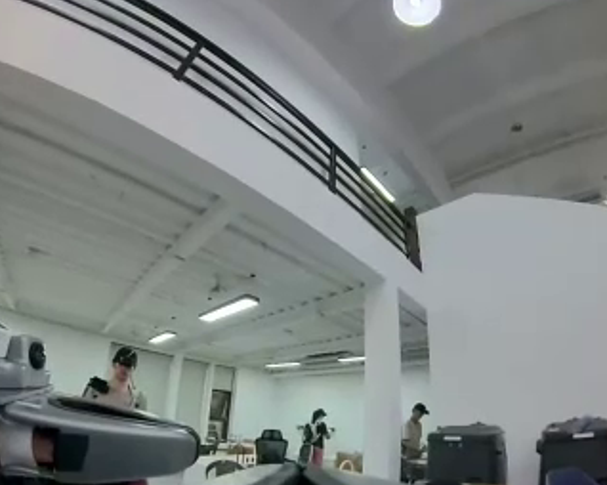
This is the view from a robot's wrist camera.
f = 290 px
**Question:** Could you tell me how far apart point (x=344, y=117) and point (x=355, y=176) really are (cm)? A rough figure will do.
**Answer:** Best guess: 137 cm.

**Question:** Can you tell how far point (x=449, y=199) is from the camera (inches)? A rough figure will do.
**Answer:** Roughly 227 in.

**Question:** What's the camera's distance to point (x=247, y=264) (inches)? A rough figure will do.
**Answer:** That's 113 in.

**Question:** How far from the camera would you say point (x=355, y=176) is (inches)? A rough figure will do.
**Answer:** It's roughly 128 in from the lens.

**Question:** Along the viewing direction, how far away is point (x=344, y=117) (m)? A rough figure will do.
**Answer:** Close to 4.13 m.

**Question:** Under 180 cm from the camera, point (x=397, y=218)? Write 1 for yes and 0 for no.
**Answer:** 0

